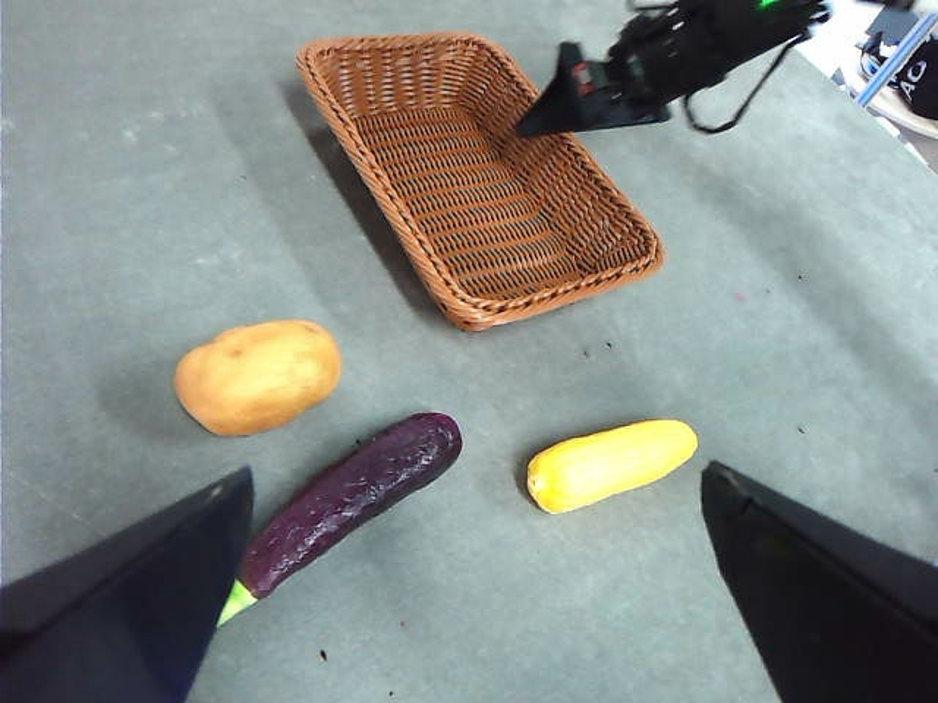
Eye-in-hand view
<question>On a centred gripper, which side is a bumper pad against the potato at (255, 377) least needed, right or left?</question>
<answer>Right.</answer>
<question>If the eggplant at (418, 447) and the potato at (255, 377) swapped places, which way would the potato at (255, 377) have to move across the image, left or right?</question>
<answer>Right.</answer>
